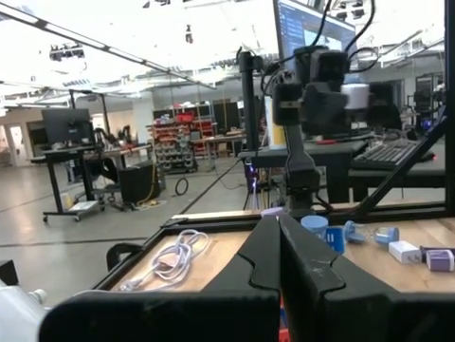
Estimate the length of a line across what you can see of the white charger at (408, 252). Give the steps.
True span: about 5.3 cm
Edges: (389, 252), (420, 252)
Span in the image = 420 - 389 = 31 px
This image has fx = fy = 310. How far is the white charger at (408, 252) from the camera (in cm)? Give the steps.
Depth = focal length * true span / span in the image = 310 * 5.3 / 31 = 53.0 cm
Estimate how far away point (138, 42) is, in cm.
489.3
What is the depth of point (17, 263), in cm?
279.7
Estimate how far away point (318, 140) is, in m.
1.32
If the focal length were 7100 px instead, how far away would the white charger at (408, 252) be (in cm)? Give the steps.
Depth = focal length * true span / span in the image = 7100 * 5.3 / 31 = 1213.9 cm
